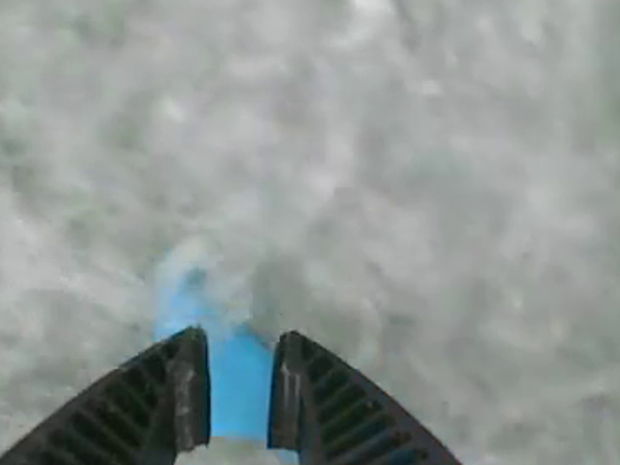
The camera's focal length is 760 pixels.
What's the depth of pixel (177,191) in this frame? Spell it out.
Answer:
thirteen centimetres
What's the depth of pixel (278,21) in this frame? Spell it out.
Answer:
twelve centimetres
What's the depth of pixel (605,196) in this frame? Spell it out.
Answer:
fourteen centimetres
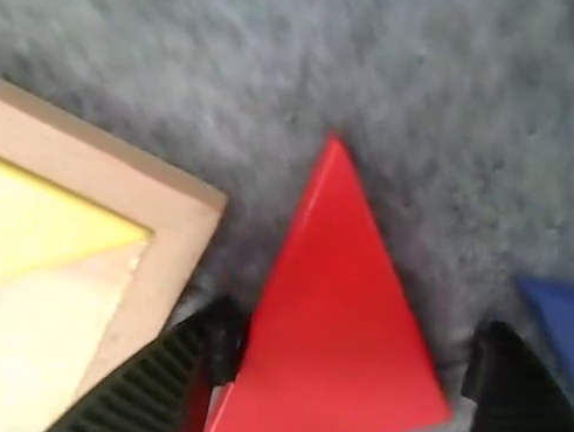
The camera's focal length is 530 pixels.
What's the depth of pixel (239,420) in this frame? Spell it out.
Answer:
twelve centimetres
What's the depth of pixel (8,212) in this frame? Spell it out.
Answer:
ten centimetres
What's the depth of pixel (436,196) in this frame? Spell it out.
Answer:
ten centimetres
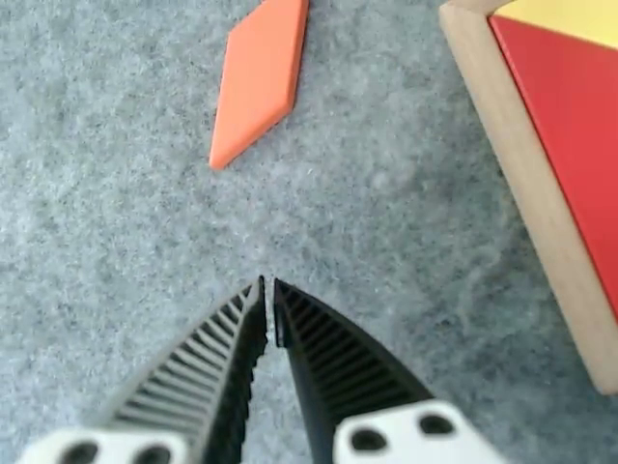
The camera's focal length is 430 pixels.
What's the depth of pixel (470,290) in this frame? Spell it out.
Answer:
thirteen centimetres
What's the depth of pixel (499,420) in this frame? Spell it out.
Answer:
thirteen centimetres
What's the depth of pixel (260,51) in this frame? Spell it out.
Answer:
fifteen centimetres
